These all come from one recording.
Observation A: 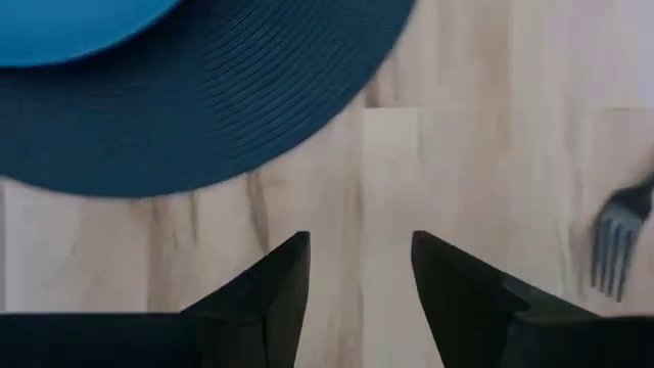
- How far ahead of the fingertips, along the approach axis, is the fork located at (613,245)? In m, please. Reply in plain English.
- Around 0.078m forward.
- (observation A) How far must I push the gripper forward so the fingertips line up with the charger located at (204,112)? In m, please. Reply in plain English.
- 0.107m ahead.
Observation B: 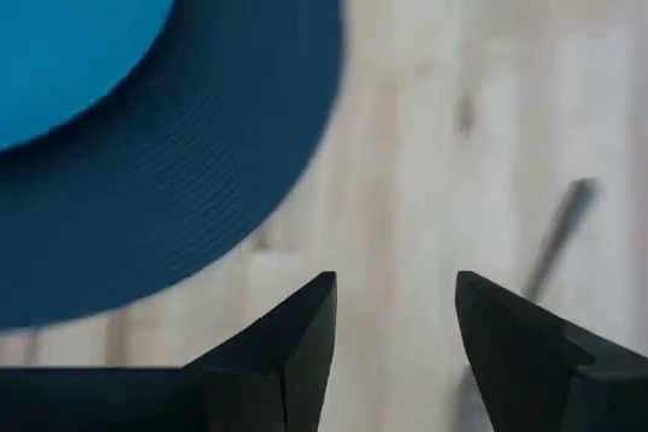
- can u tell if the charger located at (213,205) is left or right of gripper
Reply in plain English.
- The answer is left.
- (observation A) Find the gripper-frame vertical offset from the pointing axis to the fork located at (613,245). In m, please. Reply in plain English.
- You need 0.048m down.
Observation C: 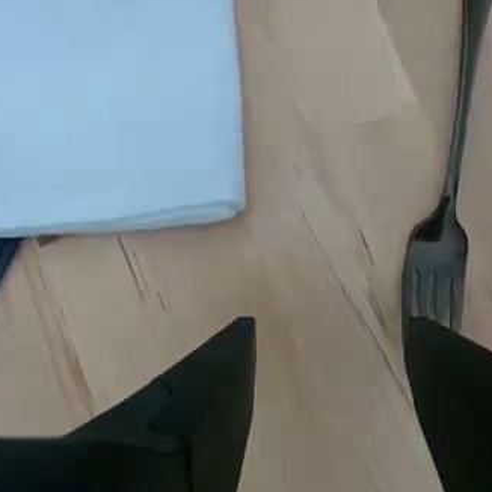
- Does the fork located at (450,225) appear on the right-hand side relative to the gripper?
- yes
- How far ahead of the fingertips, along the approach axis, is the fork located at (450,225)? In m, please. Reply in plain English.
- Looks like 0.103m.
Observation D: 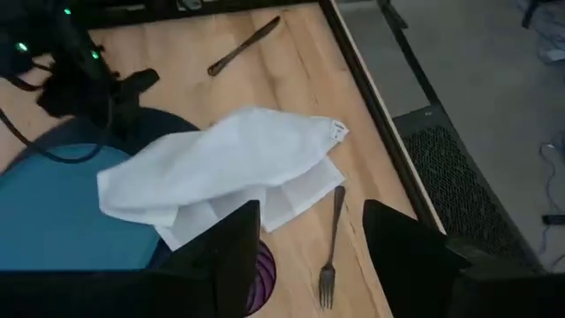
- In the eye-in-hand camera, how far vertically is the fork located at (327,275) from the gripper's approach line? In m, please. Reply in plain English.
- Nudge it 0.288m down.
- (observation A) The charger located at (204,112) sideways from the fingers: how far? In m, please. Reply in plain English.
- Around 0.085m to the left.
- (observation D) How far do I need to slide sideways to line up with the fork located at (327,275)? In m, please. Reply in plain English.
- Approximately 0.064m to the right.
